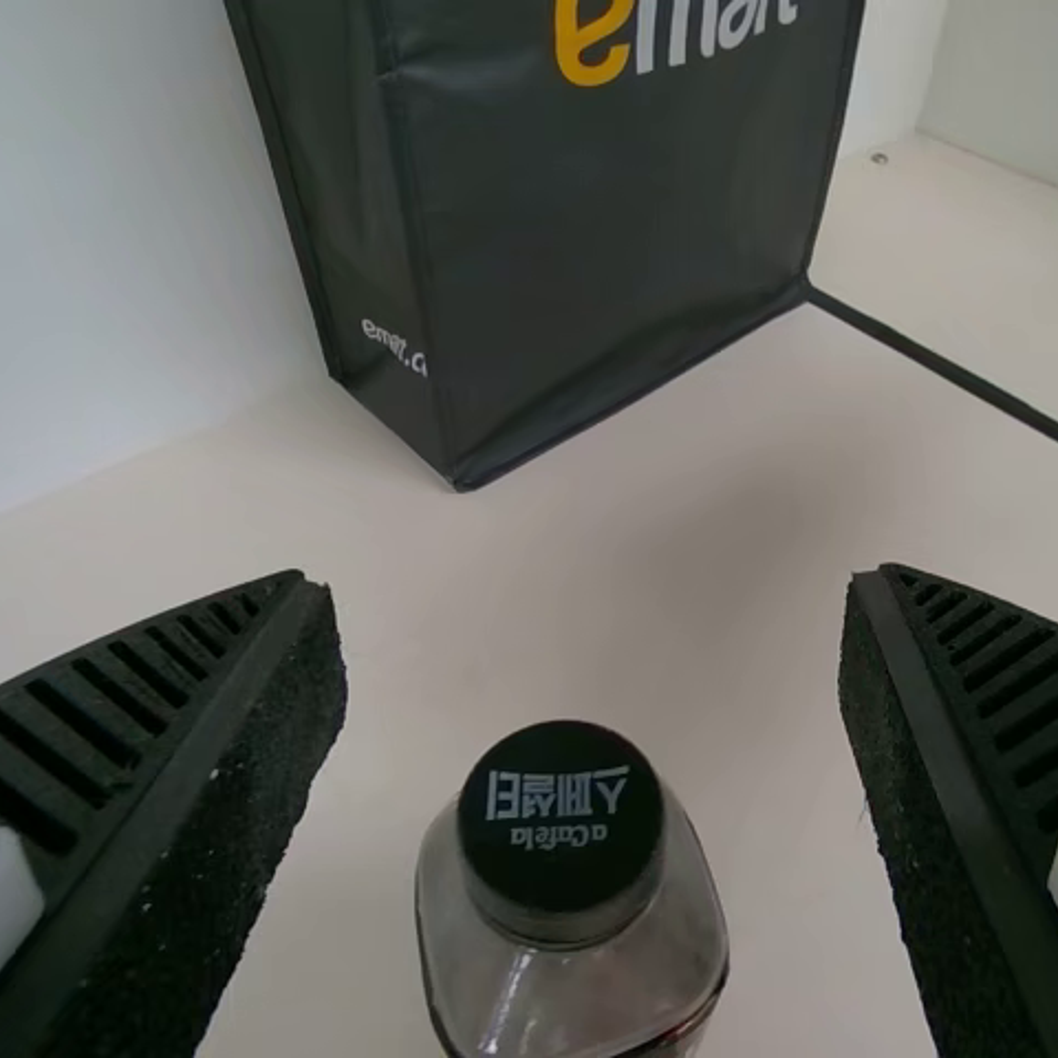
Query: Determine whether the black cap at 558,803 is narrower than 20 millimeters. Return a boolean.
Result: false
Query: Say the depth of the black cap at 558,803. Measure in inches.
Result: The camera is 6.2 inches from the black cap at 558,803.
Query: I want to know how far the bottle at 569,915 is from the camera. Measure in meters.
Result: Its depth is about 0.147 meters.
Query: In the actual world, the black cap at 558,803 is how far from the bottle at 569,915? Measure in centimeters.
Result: It's about 2.0 centimeters.
